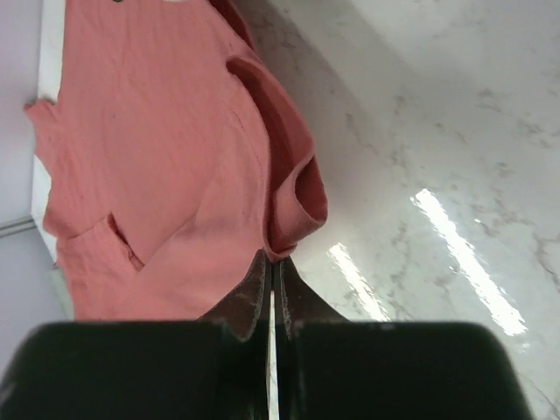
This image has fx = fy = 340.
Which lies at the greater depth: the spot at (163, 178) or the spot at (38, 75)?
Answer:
the spot at (38, 75)
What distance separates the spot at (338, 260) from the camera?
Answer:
24 centimeters
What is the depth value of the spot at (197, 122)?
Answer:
29 centimeters
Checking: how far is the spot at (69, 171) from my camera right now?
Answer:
55 centimeters
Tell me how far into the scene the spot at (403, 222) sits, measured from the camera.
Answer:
20 centimeters
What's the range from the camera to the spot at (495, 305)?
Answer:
17 centimeters
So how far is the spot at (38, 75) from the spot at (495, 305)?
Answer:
66 centimeters
